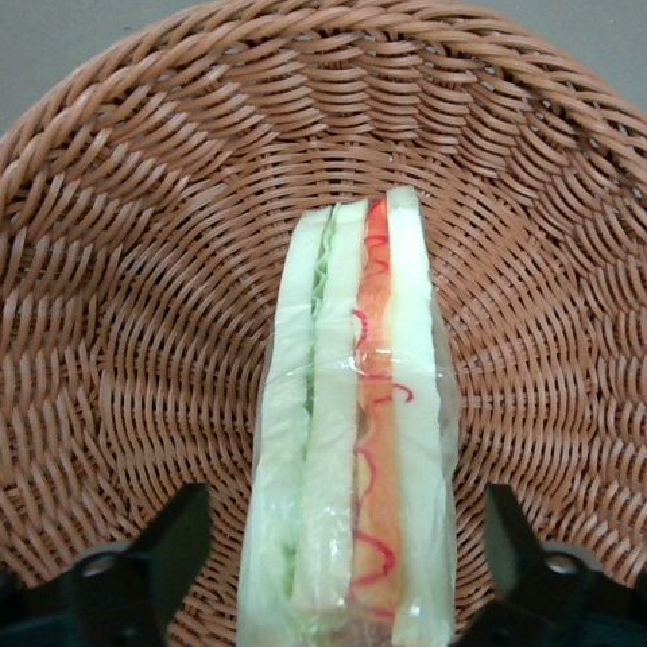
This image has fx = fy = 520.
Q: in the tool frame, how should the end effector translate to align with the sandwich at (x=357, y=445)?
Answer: 0.4 cm right / 2.8 cm up.
